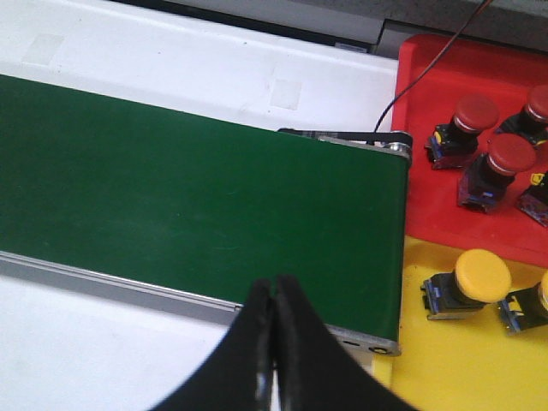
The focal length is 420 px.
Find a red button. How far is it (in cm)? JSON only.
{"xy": [476, 111], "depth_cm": 36.4}
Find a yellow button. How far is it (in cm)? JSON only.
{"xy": [484, 280], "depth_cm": 29.2}
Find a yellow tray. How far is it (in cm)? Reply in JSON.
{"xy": [457, 364], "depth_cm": 33.8}
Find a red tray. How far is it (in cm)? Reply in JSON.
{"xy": [501, 73], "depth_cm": 47.2}
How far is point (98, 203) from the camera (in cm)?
31.4
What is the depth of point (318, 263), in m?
0.30
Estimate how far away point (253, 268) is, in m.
0.30
